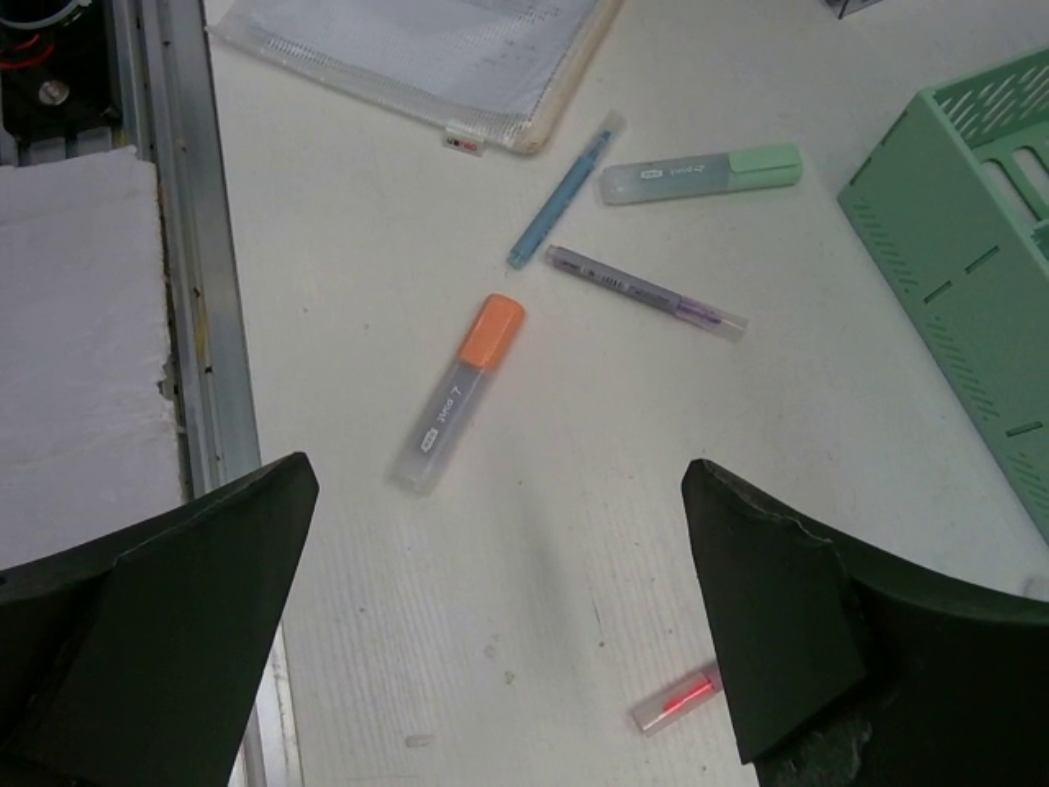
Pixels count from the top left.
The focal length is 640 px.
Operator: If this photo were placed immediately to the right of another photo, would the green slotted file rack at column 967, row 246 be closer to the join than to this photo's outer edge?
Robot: No.
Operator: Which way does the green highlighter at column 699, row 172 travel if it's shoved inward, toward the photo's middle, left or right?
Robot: Left.
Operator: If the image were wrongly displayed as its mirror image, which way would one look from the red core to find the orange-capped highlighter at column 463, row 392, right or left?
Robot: Right.
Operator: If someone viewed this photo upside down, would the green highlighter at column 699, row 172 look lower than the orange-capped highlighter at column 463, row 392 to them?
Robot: Yes.
